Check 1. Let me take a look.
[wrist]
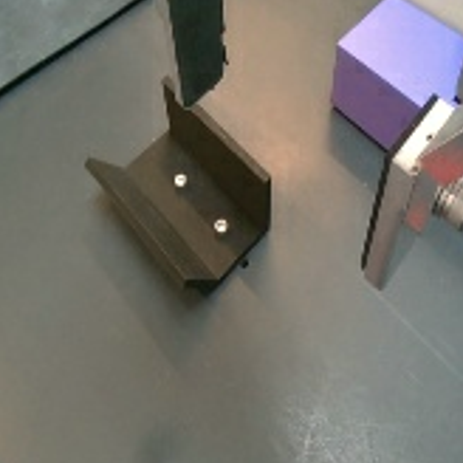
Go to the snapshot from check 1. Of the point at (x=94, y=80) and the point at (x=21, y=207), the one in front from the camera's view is the point at (x=21, y=207).
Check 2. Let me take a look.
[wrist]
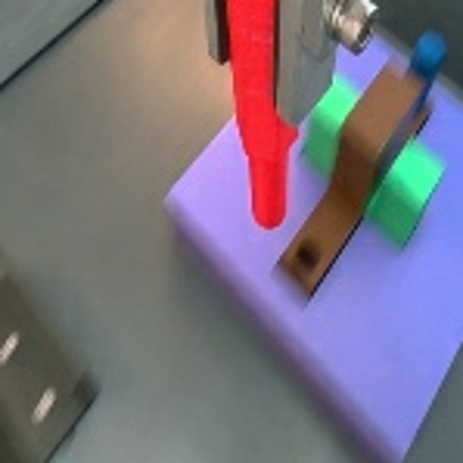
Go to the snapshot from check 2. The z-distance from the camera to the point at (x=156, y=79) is 51.5 cm.
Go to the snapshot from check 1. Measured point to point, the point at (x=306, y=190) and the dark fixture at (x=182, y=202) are 10.5 cm apart.
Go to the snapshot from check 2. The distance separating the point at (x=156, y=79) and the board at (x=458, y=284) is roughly 33.0 cm.
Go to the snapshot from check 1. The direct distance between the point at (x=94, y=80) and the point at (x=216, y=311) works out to 23.4 cm.
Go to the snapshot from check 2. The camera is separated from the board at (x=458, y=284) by 37.3 cm.
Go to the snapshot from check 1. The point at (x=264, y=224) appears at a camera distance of 34.7 cm.
